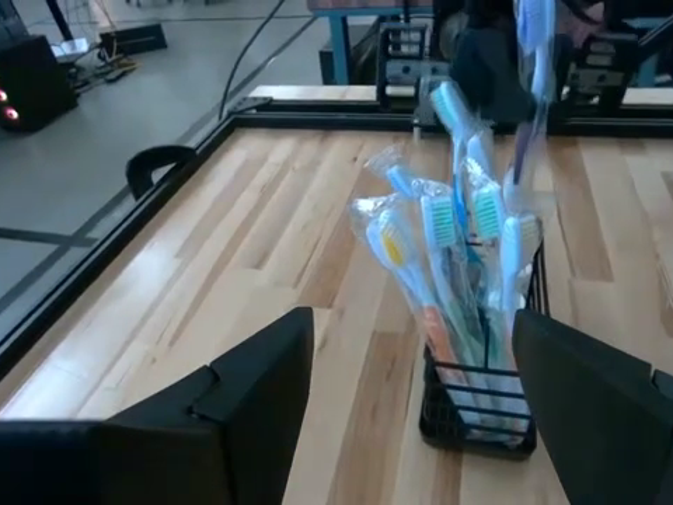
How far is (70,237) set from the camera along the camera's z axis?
84.67 inches

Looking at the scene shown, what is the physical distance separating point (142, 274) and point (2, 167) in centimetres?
290.9

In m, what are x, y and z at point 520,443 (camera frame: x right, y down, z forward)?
(0.127, 0.132, 0.301)

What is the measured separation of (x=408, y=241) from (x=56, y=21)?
4.550m

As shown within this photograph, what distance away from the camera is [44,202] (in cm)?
242.3

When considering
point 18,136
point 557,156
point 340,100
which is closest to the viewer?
point 557,156

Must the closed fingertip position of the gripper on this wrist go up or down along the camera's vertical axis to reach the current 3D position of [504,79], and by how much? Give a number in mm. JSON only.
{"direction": "up", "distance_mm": 128}

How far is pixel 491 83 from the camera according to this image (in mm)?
285

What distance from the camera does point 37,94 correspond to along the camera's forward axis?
3113 mm

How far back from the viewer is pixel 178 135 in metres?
2.858

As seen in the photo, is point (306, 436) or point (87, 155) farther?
point (87, 155)

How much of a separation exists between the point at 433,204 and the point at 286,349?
0.164 meters

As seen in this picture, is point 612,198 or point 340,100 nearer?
point 612,198

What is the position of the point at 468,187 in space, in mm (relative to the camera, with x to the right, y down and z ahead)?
(70, -34, 235)

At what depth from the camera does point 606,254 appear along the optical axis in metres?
0.452

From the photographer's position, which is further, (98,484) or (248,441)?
(248,441)

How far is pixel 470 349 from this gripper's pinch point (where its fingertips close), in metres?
0.167

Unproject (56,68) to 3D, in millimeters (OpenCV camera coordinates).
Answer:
(-1897, -1255, 3226)

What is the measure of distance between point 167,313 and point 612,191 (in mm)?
529

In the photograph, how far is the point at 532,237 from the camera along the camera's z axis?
0.720 ft

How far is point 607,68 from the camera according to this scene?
315 mm

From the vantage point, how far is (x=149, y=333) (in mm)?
452

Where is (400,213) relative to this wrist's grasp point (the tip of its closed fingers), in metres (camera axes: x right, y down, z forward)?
(0.014, -0.039, 0.119)

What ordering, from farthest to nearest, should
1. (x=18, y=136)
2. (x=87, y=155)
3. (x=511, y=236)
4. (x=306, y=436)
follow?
(x=18, y=136) > (x=87, y=155) > (x=306, y=436) > (x=511, y=236)

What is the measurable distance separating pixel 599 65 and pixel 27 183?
9.772ft

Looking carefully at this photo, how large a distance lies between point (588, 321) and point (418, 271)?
0.782ft

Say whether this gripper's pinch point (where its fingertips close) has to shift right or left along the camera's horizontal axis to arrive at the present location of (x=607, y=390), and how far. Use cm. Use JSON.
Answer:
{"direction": "right", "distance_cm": 2.3}
